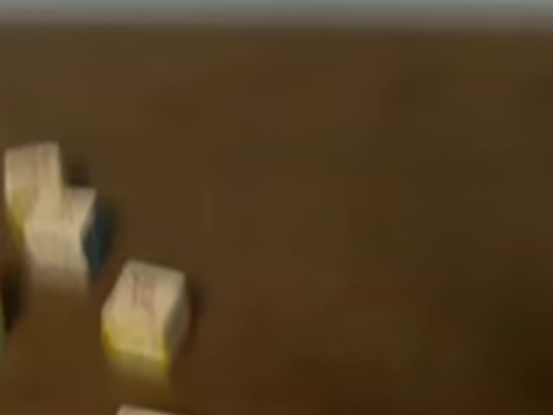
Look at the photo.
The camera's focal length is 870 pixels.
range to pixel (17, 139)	50.3 centimetres
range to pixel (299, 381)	38.6 centimetres
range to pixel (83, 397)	38.3 centimetres
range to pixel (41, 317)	41.4 centimetres
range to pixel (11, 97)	53.1 centimetres
